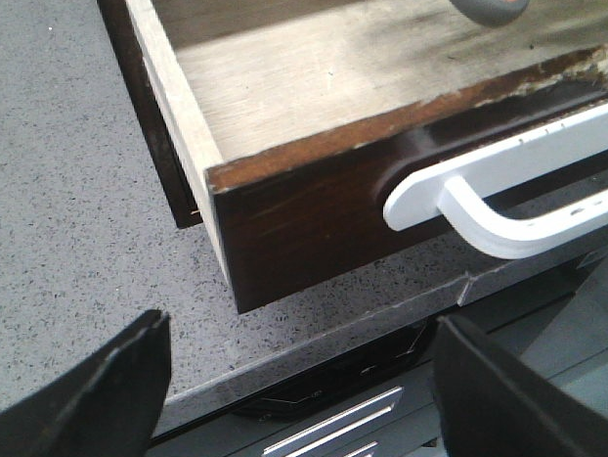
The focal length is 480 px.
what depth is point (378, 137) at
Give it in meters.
Approx. 0.140 meters
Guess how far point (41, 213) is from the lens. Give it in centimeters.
Approx. 35.8 centimeters
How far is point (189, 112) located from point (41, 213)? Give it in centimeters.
Approx. 26.4 centimeters
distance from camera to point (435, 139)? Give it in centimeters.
Approx. 15.1 centimeters
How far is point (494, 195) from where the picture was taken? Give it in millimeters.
Approx. 189 millimeters
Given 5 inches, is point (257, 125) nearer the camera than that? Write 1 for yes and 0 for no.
0
